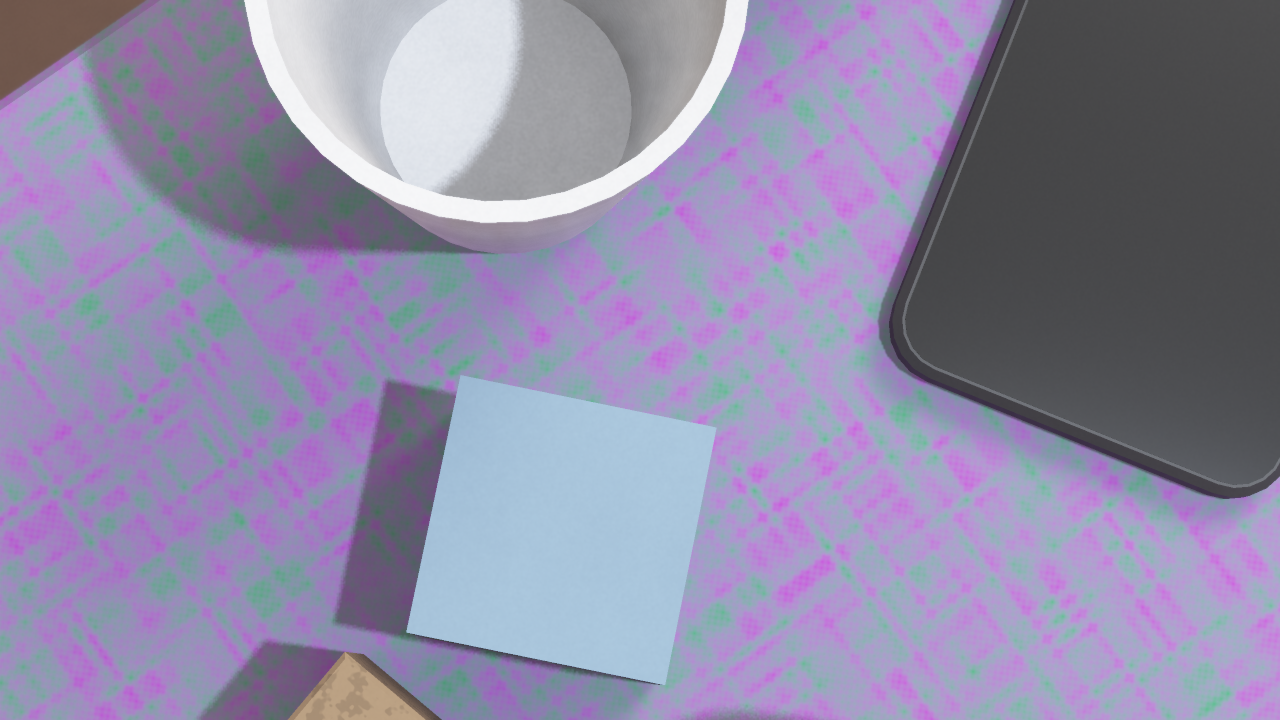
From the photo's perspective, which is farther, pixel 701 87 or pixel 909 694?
pixel 909 694

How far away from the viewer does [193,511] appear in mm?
480

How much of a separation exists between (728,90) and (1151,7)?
7.5 centimetres

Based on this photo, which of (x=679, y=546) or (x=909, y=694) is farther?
(x=909, y=694)

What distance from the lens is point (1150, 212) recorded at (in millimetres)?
483

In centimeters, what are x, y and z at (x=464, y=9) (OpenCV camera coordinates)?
(-3.1, -6.1, 48.7)

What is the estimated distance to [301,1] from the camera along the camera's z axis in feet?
1.364

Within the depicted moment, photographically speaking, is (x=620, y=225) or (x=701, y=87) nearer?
(x=701, y=87)

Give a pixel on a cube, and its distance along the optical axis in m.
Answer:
(561, 530), 0.440 m

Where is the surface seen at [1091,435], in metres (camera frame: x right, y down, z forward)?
(0.077, 0.013, 0.479)

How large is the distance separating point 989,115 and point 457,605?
12.9 cm

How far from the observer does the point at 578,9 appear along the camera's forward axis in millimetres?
488

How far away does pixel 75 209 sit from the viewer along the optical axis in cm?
48.5

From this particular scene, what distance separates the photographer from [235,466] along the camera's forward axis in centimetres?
48.1

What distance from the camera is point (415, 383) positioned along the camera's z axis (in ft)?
1.587

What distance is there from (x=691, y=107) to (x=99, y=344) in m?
0.140

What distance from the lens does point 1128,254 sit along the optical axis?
48.2 cm

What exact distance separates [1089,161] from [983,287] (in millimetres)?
29
